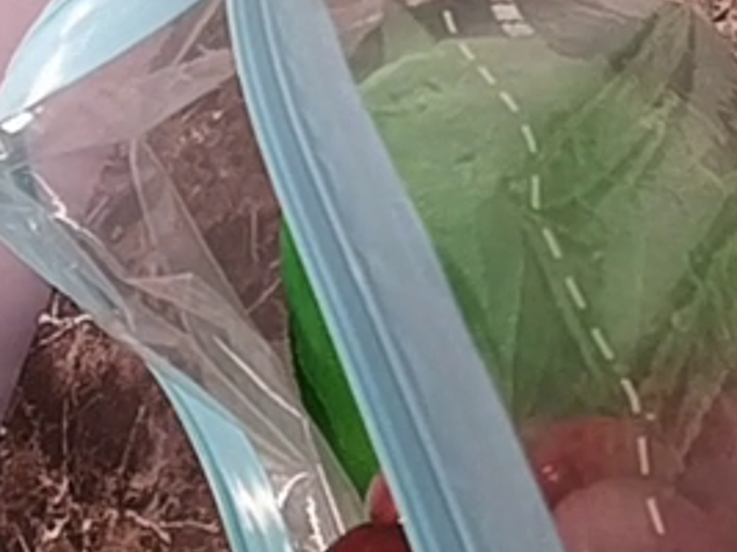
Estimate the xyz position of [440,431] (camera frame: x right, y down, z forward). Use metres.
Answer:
(0.006, 0.012, 0.072)

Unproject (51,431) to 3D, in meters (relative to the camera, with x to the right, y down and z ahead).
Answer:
(-0.203, 0.095, 0.575)

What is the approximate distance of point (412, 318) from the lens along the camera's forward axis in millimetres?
76

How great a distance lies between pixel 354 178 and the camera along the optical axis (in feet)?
0.267

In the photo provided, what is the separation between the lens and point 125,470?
0.497 metres

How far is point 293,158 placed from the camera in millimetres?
82

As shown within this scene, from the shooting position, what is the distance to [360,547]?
0.314ft

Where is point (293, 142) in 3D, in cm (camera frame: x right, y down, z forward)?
(-0.7, -1.2, 8.2)

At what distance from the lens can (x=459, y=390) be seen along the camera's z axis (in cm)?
7.5

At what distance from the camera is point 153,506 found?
0.469 metres

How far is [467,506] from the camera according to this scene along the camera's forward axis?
0.231 ft

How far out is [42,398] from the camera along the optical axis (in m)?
0.602
